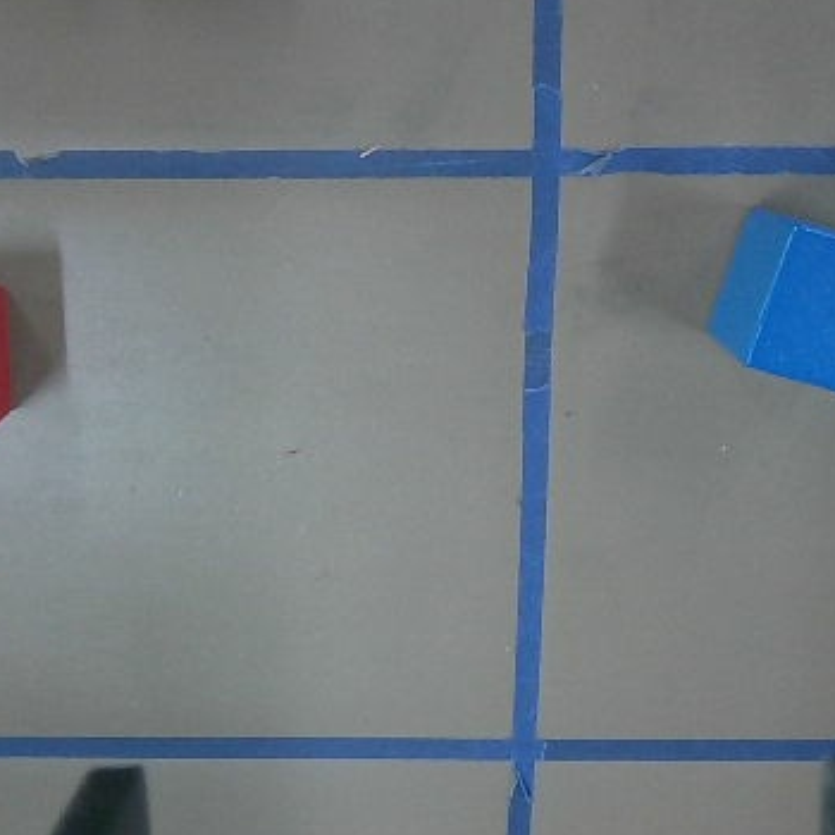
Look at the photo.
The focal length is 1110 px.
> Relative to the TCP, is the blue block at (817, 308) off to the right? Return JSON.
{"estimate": true}
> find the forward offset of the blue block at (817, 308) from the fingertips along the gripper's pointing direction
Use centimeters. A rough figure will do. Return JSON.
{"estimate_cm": 21}
